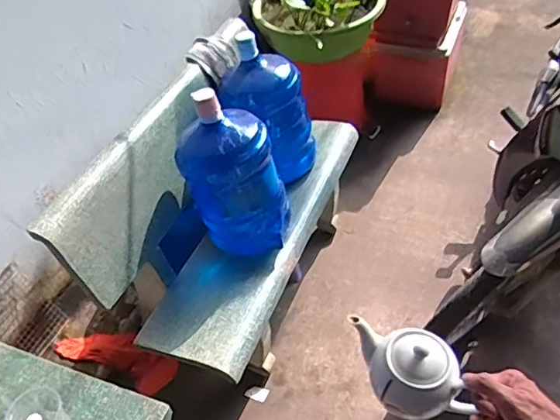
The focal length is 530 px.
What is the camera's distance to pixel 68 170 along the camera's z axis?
5.545 ft

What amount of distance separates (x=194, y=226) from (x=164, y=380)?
511 millimetres

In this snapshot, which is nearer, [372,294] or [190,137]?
[190,137]

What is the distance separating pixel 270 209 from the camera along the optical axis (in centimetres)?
149.8

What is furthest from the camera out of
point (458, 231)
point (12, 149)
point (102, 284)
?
point (458, 231)

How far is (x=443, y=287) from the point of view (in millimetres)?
1815

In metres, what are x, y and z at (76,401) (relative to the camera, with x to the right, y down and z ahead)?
(-0.407, 0.382, 1.065)

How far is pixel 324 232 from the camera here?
6.585ft

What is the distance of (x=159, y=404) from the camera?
3.432 feet

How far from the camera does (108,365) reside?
169.8 centimetres

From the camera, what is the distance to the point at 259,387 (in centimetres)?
166.1

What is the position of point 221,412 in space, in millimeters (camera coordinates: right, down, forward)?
(-181, 630, 1656)

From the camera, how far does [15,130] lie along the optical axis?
1506mm

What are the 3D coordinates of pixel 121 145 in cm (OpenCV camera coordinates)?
(-40.7, -16.7, 137.2)

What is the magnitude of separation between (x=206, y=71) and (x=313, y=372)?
0.998 meters

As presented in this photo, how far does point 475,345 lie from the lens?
167.0 centimetres

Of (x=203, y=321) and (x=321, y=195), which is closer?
(x=203, y=321)

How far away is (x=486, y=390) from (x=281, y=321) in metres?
1.291

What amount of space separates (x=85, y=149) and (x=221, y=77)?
510mm

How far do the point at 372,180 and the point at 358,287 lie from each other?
2.161ft

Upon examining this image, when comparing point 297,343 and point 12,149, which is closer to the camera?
point 12,149

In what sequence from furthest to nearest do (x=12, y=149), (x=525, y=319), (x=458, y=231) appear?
(x=458, y=231), (x=525, y=319), (x=12, y=149)

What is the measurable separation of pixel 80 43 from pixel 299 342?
118.6cm
